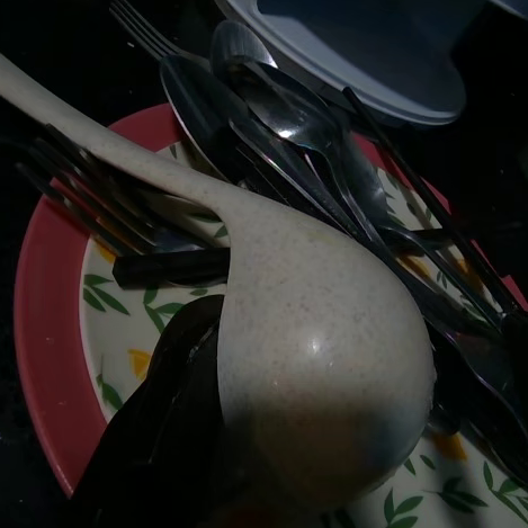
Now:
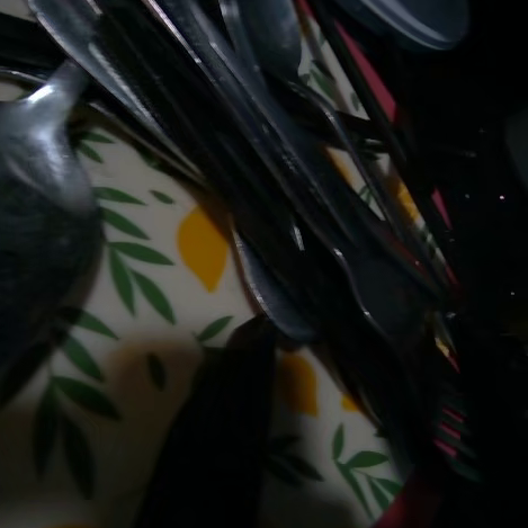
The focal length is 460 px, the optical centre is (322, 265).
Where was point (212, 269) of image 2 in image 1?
hidden
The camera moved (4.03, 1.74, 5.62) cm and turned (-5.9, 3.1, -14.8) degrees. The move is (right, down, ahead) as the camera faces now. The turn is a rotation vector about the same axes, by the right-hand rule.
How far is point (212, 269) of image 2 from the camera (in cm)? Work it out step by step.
Match in image 1: hidden, so can't triangulate
Depth by eye ≈ 10.8 cm
